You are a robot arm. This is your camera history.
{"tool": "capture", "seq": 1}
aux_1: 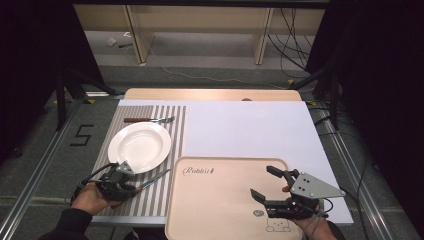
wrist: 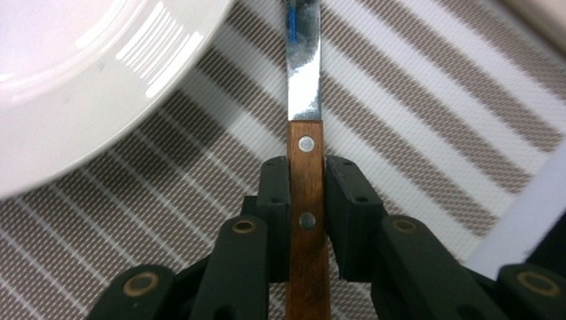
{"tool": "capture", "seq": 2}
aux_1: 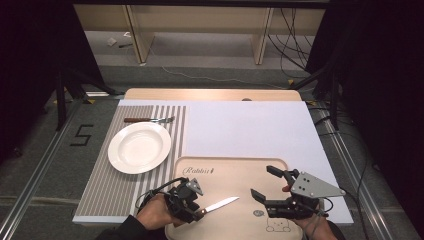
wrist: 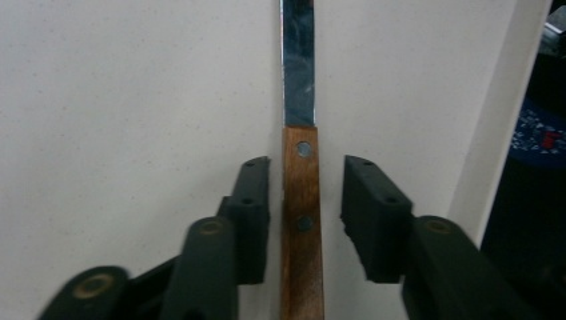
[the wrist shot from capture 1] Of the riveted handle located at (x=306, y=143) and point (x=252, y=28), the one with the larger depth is point (x=252, y=28).
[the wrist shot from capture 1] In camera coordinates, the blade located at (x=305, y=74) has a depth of 0.103 metres.
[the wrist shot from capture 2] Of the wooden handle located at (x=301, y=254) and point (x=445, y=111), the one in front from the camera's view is the wooden handle located at (x=301, y=254).
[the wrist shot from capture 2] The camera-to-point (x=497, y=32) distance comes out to 0.148 metres.
